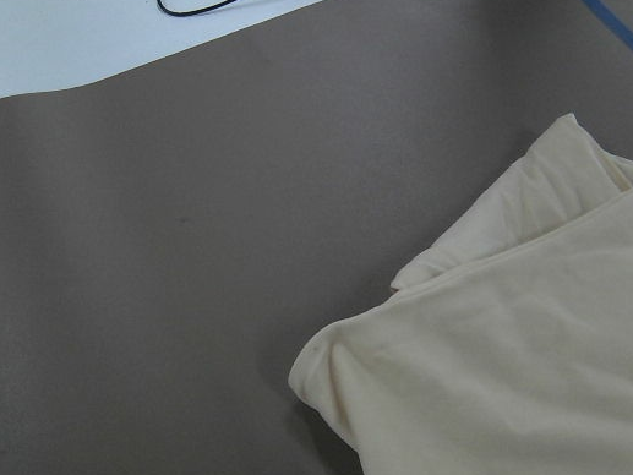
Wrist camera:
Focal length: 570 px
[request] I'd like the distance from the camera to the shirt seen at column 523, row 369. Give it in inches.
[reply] 9.6 inches.
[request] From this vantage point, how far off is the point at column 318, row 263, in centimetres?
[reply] 27.3 centimetres.
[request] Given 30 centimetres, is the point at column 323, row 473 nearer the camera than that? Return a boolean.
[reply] True
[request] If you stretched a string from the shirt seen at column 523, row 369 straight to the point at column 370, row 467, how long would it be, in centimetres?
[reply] 7.8 centimetres.
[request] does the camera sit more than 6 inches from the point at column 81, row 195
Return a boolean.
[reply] True
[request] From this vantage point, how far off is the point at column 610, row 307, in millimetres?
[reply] 255 millimetres.
